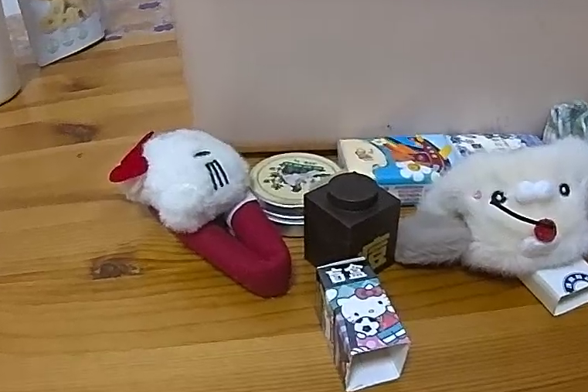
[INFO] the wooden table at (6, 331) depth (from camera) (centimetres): 25.3
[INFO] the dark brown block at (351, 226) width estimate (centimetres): 4.4
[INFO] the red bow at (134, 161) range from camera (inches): 11.0
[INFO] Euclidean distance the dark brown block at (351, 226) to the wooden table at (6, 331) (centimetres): 17.3
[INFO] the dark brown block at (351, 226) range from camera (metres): 0.246
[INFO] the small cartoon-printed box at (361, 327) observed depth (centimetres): 22.3
